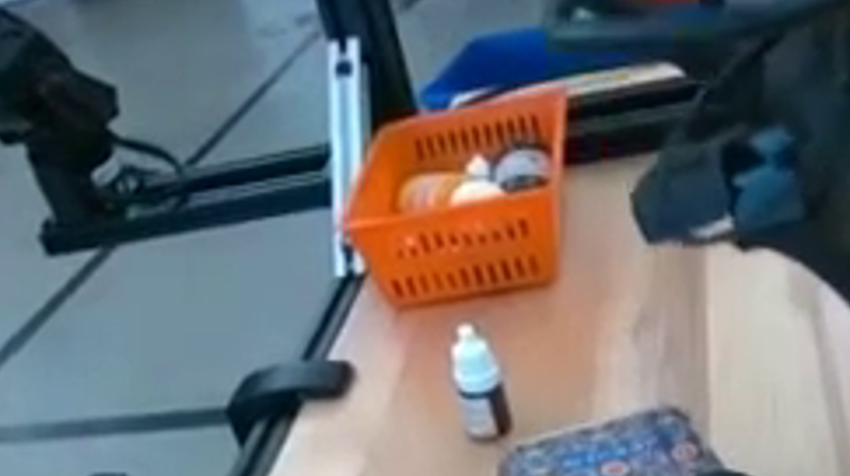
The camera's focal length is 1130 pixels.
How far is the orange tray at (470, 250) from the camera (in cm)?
57.8
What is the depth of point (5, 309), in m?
3.143
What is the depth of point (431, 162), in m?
0.676
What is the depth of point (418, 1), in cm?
473.4
